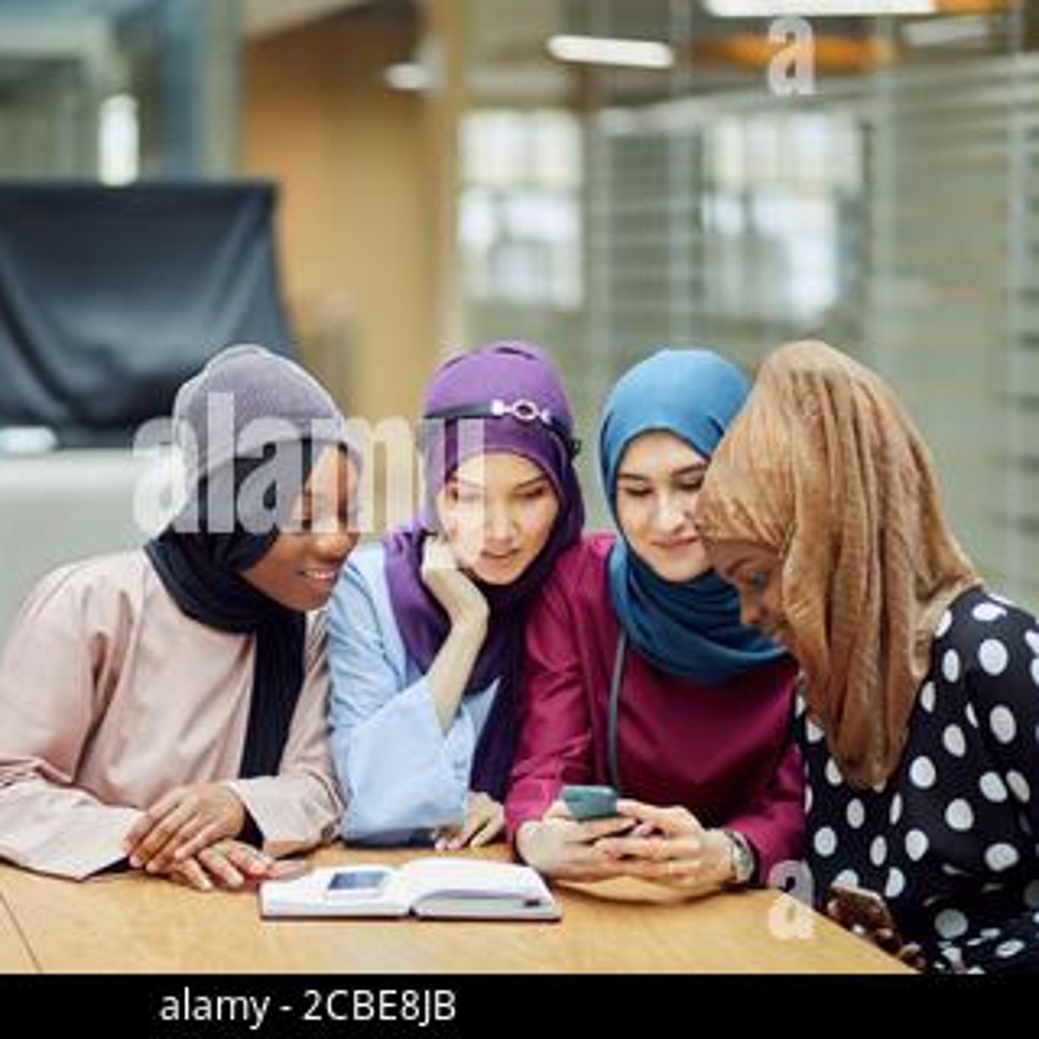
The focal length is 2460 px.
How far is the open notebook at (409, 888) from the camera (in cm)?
262.1
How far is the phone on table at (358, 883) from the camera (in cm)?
270.5
